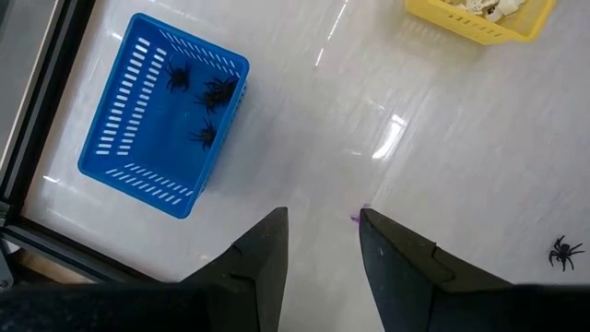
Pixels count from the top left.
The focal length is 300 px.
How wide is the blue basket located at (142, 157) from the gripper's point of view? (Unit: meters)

0.115 meters.

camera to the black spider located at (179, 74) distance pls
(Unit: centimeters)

30.7 centimeters.

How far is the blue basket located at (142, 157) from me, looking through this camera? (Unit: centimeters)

31.6 centimeters.

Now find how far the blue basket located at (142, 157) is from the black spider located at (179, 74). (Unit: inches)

3.8 inches.

